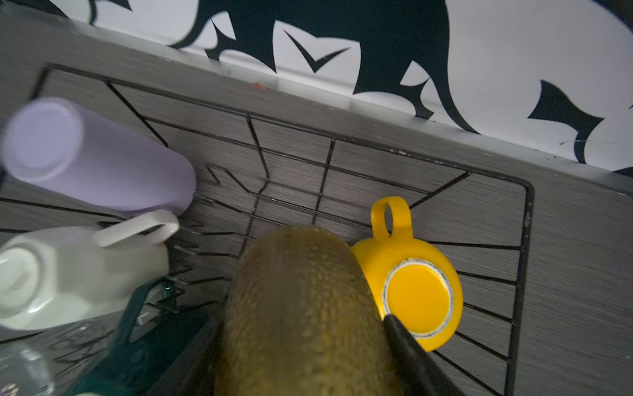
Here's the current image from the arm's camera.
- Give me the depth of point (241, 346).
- 2.7 inches, roughly.
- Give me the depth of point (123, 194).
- 7.1 inches, roughly.
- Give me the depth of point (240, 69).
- 13.5 inches, roughly.
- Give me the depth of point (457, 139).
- 12.5 inches, roughly.
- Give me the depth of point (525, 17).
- 7.4 inches, roughly.
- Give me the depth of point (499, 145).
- 12.5 inches, roughly.
